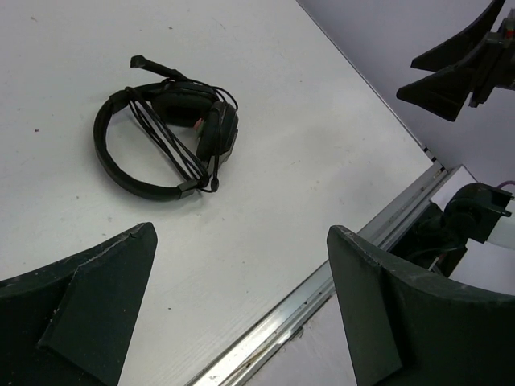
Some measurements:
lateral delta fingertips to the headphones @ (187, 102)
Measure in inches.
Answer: 3 in to the left.
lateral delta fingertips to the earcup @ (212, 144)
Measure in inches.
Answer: 2 in to the left.
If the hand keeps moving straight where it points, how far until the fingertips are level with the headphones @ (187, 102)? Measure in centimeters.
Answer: 28 cm.
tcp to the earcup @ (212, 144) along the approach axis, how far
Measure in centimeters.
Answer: 23 cm.
